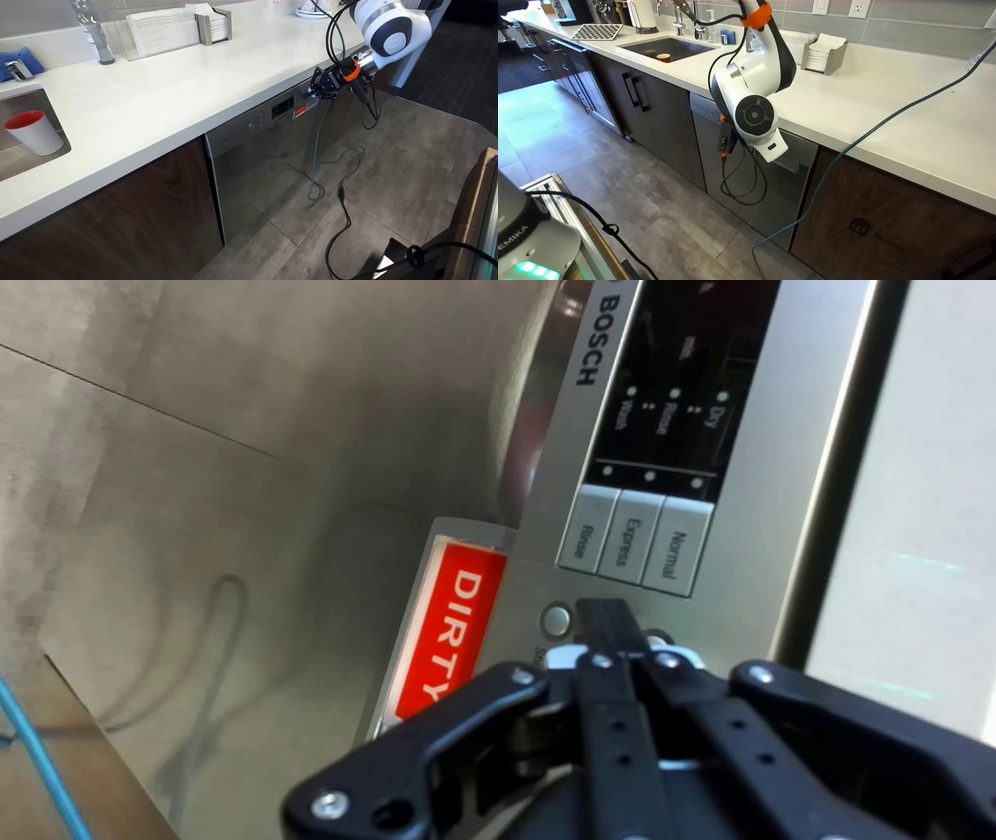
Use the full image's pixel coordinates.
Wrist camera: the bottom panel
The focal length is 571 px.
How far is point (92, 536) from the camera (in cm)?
58.6
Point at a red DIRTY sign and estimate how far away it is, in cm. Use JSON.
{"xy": [459, 615], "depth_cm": 23.1}
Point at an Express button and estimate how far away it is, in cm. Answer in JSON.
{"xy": [633, 536], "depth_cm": 18.5}
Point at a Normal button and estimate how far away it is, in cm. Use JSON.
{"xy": [676, 548], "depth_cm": 17.7}
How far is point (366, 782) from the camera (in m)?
0.090
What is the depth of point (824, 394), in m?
0.166
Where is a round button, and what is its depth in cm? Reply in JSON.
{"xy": [556, 621], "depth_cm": 19.4}
